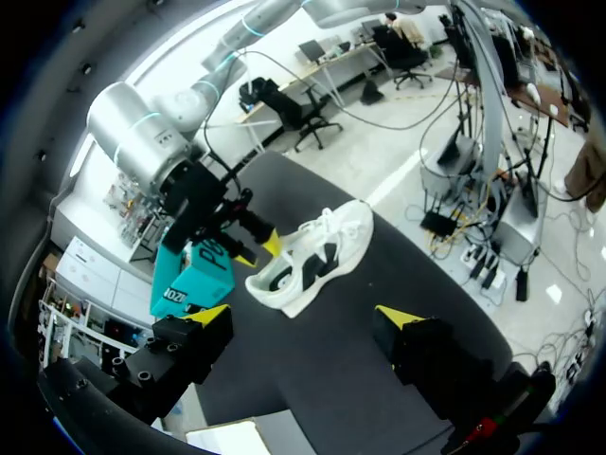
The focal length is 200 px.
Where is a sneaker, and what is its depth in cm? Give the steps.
Position in the image: (317, 254)
Endpoints: (258, 301), (370, 209)
Size in pixels = √((370 − 258)² + (301 − 209)²) = 145 px
True size ≈ 28.3 cm
Depth = focal length × true size ÷ size in pixels = 200 × 28.3 ÷ 145 = 39.0 cm
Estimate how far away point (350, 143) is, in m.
1.973
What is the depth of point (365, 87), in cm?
211.3
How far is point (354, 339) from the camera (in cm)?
30.9
